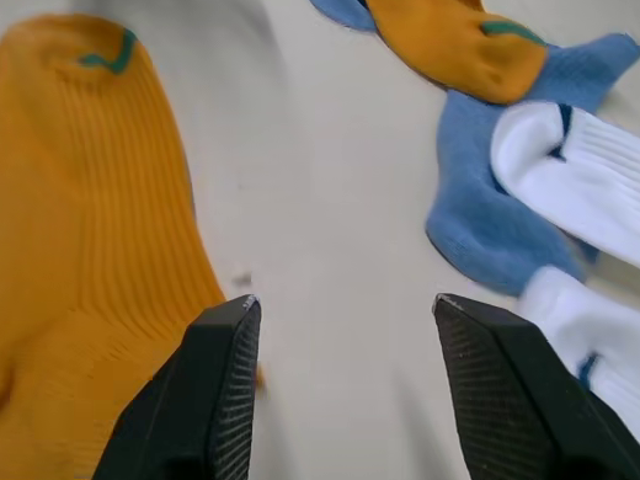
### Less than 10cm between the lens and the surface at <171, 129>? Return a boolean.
false

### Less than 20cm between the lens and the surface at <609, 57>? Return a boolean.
false

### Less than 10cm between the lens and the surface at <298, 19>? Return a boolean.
false

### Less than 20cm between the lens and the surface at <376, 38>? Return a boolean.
false

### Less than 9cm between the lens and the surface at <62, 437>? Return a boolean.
false

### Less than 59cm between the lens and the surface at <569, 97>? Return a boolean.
true

